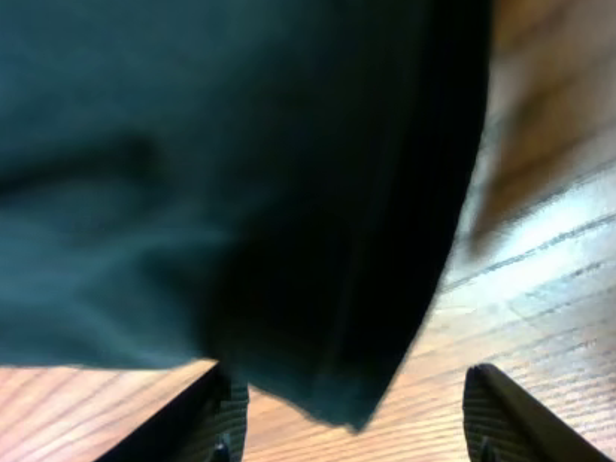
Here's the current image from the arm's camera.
**Question:** From what the wrist cam shows, up or down to be dead-on the black fabric located at (184, 114)?
**Answer:** up

**Question:** How much approach distance remains between the fingertips and the black fabric located at (184, 114)?
**Answer:** 2 centimeters

**Question:** Should you shift left or right to be lined up with the black fabric located at (184, 114)?
**Answer:** left

